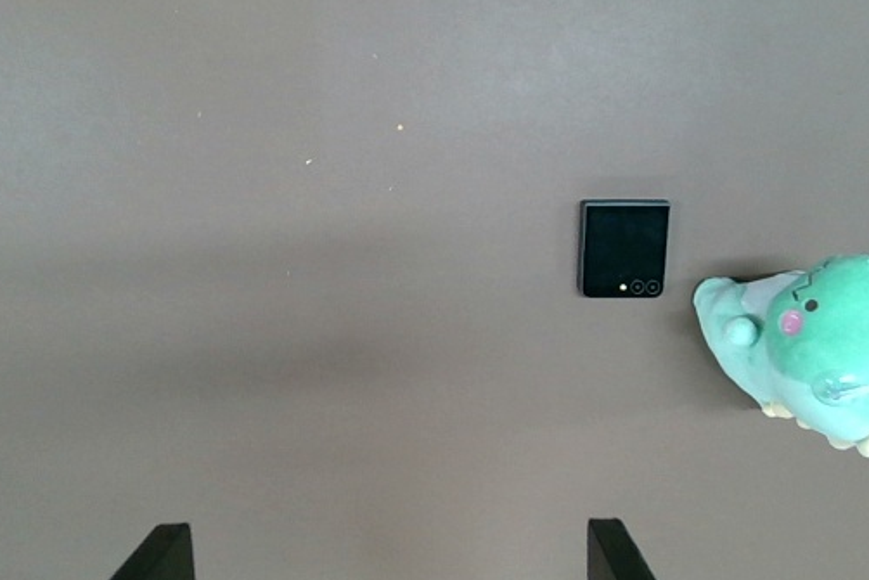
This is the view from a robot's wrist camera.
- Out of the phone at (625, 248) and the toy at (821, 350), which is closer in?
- The toy.
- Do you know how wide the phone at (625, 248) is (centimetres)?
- 7.4 centimetres.
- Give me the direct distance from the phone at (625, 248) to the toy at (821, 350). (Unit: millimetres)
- 184 millimetres.
